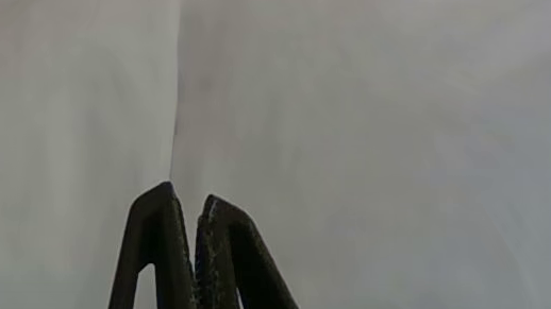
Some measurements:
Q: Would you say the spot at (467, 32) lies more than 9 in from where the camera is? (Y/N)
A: Y
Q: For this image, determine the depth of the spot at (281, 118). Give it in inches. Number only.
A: 11.4
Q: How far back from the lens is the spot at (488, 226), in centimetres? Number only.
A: 27.3
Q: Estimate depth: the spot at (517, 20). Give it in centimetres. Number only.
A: 32.7
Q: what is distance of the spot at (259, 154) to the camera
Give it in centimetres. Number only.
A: 28.4
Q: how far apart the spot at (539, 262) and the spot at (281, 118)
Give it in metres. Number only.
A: 0.112
